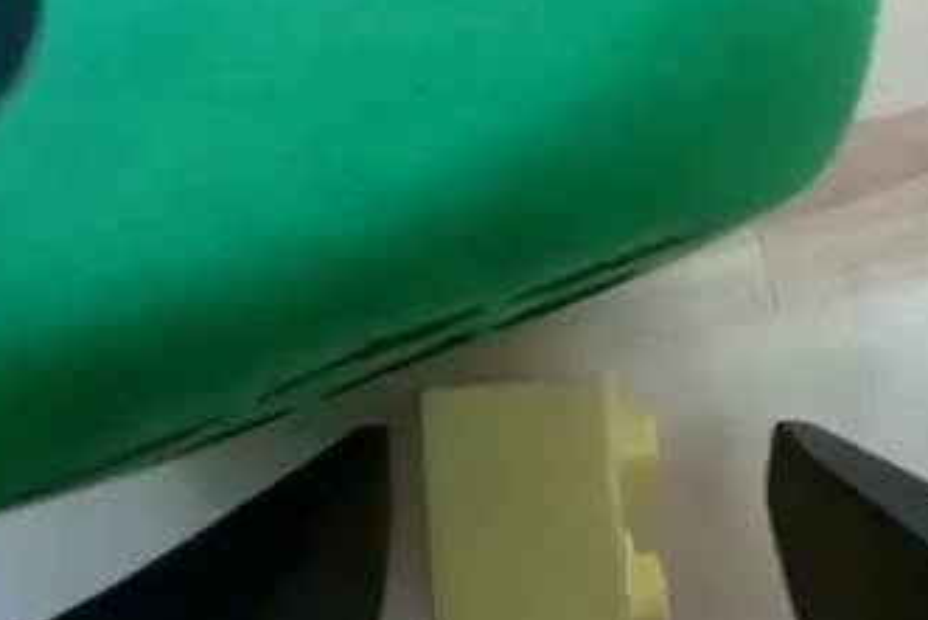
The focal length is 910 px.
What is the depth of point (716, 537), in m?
0.119
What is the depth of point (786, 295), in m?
0.123
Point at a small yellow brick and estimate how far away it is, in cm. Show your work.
Position in the image: (522, 545)
Endpoints: (430, 558), (635, 544)
Size in the image = √((635 - 430)² + (558 - 544)²) = 205 px
True size ≈ 2.0 cm
Distance = focal length × true size / size in the image = 910 × 2.0 / 205 = 8.9 cm
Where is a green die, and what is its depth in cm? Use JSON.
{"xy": [220, 96], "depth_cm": 4.2}
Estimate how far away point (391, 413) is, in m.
0.120
